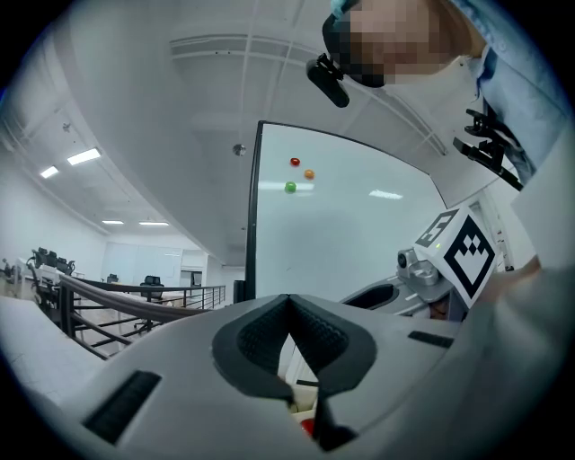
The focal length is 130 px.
<question>From the camera, how far is the spot at column 191, row 251?</question>
<answer>428 centimeters</answer>
<question>distance camera the spot at column 207, row 187</question>
<answer>276 centimeters</answer>
<question>Which is closer to where the photo was taken from, the spot at column 225, row 210 or the spot at column 314, row 111?</question>
<answer>the spot at column 314, row 111</answer>
